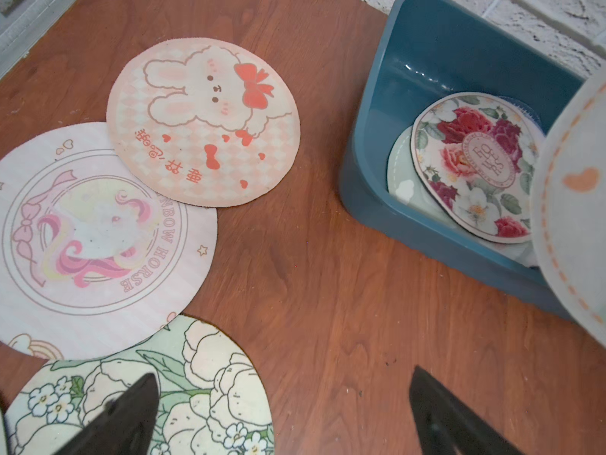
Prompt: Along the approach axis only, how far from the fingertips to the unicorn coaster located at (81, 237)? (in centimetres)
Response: 11.0 cm or so.

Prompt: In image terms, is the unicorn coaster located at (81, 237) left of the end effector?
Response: Yes

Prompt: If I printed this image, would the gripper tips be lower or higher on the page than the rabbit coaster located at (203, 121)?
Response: In the image, the gripper tips appear lower than the rabbit coaster located at (203, 121).

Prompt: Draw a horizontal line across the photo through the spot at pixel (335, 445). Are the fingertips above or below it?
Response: In the photo, the fingertips are above the spot at pixel (335, 445).

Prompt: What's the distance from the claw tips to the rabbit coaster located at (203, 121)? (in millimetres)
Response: 224 mm from the fingertips.

